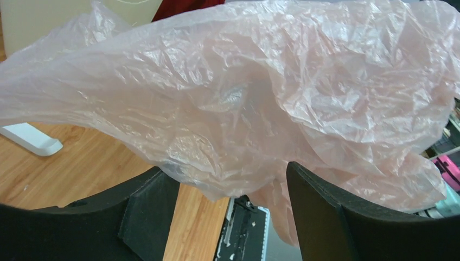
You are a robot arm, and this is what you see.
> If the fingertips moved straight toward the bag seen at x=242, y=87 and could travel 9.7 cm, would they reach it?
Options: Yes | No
Yes
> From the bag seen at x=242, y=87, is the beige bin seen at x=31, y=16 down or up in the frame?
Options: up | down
up
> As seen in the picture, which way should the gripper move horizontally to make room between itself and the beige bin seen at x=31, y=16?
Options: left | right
right
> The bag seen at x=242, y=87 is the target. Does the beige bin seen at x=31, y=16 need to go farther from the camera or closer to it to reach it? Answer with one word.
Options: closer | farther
closer
